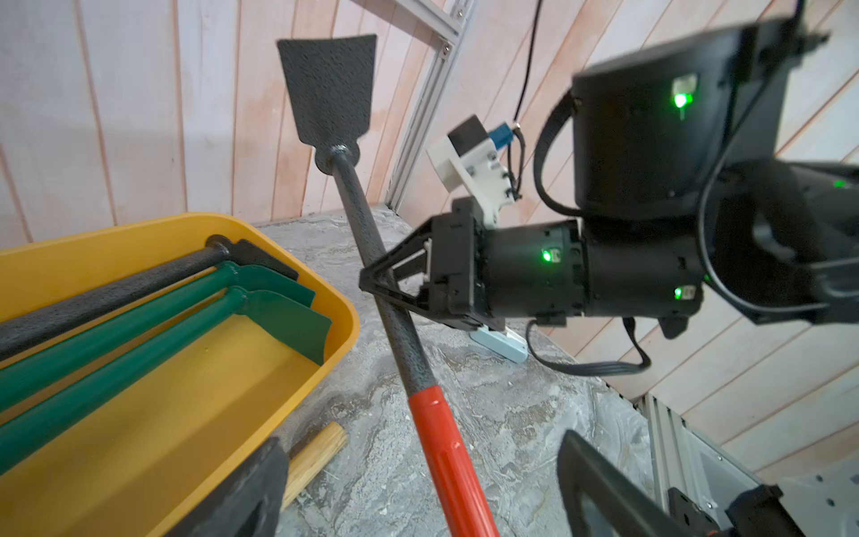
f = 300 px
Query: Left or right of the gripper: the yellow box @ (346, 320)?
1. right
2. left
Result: 2.
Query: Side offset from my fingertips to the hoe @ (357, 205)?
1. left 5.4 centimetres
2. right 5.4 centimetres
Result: 1.
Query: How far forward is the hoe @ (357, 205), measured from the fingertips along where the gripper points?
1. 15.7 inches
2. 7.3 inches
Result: 2.
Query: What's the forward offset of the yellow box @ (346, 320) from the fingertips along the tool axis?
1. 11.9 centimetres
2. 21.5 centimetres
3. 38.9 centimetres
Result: 2.
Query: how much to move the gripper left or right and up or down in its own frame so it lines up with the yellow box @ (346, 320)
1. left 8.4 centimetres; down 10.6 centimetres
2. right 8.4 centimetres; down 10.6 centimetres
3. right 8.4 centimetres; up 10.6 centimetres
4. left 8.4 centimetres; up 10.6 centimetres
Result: 1.
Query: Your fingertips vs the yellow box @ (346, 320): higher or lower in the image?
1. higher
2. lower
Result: 2.
